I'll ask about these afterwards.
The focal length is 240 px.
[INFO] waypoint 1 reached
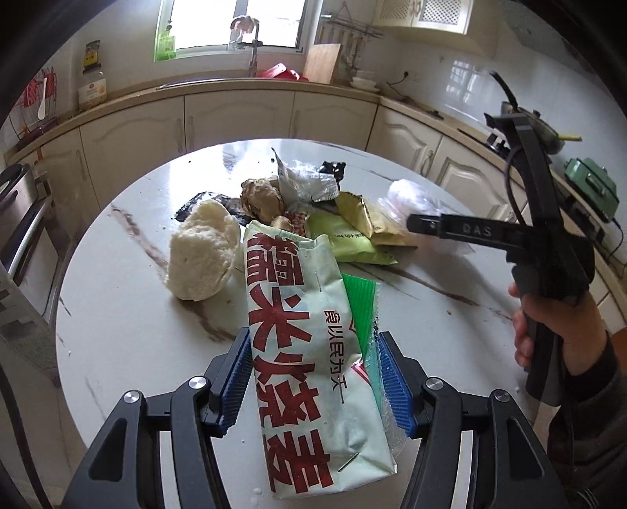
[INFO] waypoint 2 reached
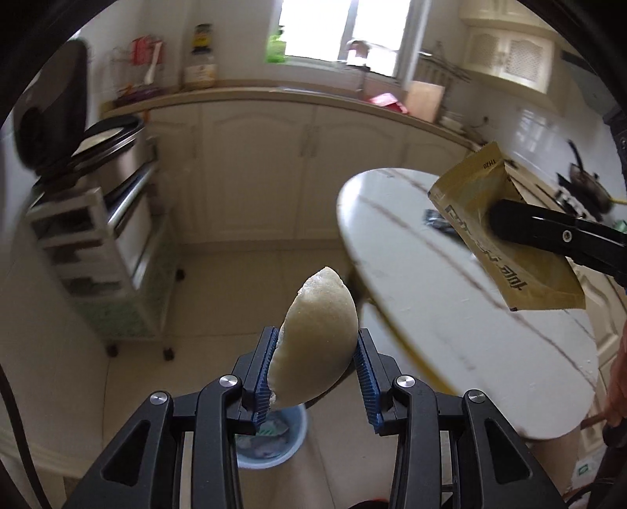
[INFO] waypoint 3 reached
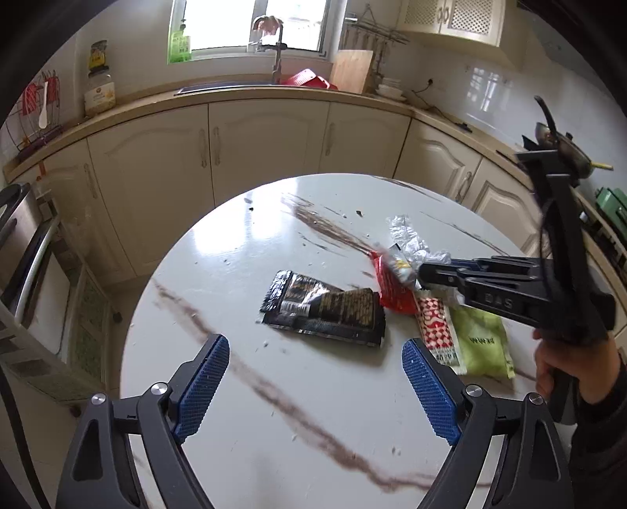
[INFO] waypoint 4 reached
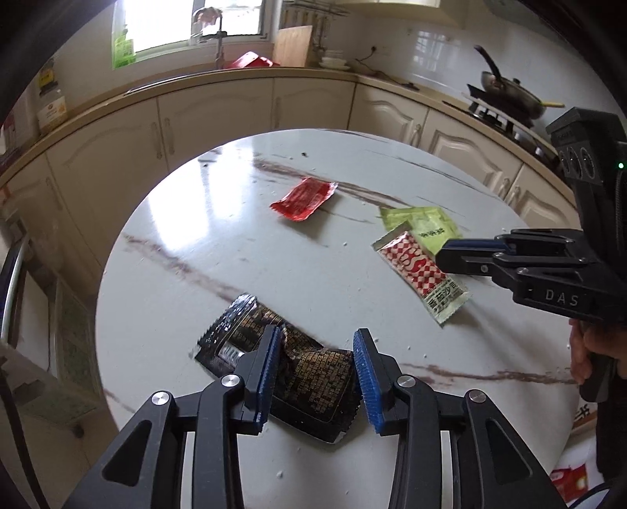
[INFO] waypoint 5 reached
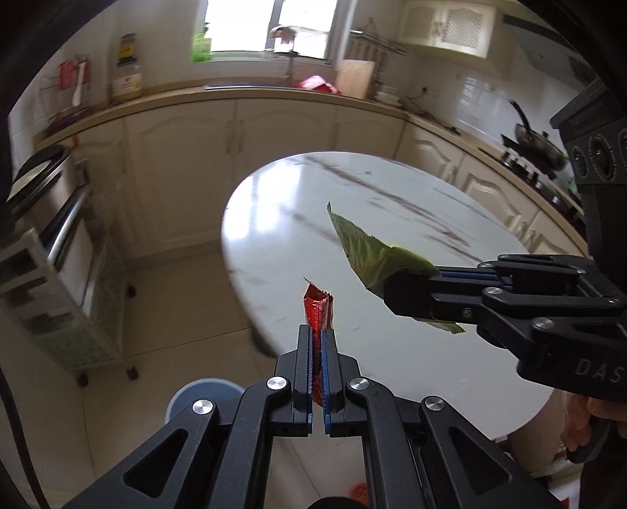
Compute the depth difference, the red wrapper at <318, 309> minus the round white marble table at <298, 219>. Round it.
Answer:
-15 cm.
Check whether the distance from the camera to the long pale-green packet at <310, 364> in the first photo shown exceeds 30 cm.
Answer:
No.
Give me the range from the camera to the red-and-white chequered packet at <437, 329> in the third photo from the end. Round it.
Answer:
18 cm.
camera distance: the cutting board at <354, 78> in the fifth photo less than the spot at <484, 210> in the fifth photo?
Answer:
No.
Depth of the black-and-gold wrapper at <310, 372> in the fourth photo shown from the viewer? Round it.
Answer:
11 cm.
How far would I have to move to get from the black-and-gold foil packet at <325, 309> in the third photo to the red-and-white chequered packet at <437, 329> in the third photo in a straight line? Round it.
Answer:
9 cm.
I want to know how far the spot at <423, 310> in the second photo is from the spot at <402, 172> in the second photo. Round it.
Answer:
37 cm.
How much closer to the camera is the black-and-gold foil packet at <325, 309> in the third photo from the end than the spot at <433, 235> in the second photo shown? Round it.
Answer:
12 cm.
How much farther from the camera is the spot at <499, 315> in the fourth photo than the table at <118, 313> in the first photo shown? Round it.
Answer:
4 cm.
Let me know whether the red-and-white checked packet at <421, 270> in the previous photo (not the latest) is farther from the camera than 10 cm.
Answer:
Yes.
